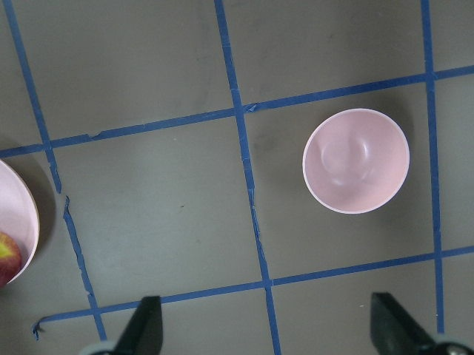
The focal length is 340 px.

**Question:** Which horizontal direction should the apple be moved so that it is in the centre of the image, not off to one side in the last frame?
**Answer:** Right.

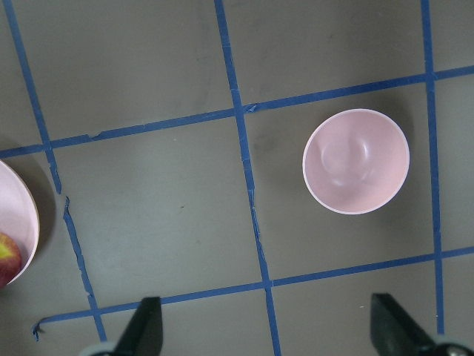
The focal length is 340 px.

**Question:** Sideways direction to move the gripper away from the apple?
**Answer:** Right.

